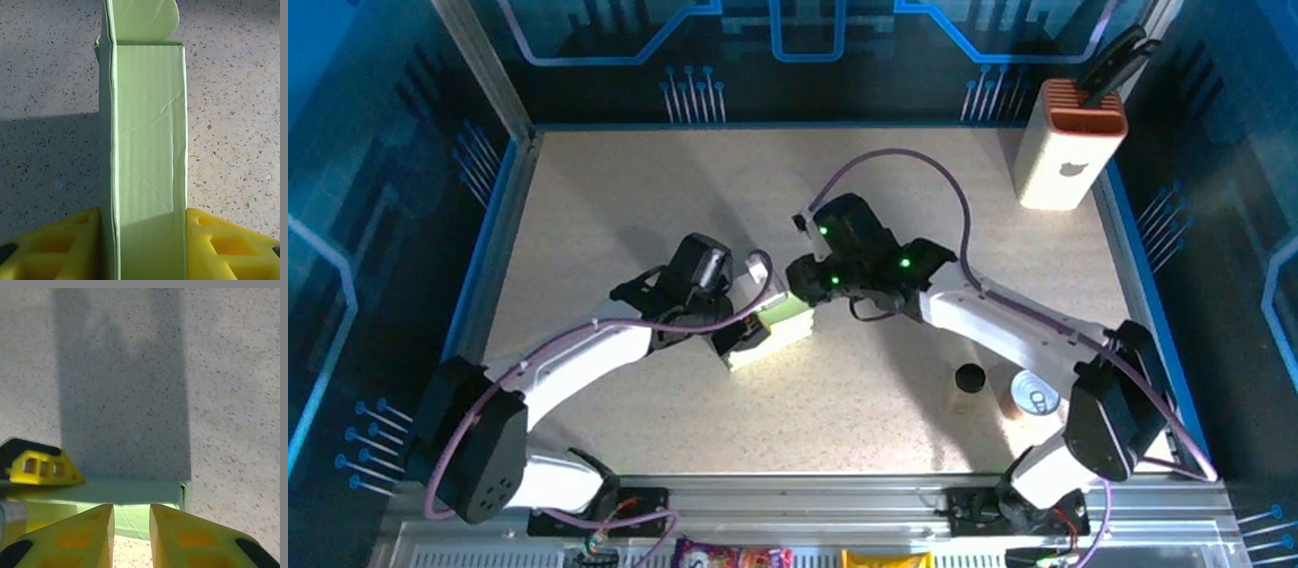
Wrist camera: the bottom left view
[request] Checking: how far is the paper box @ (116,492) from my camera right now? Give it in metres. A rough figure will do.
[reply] About 0.15 metres.
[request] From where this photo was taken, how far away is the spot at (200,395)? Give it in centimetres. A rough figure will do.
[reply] About 28 centimetres.
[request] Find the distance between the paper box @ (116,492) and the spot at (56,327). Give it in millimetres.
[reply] About 317 millimetres.
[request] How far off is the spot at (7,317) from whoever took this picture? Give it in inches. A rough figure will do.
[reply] About 16 inches.
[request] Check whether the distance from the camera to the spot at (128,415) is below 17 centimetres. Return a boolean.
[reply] False
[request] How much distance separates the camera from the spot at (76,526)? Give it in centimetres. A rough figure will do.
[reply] About 7 centimetres.
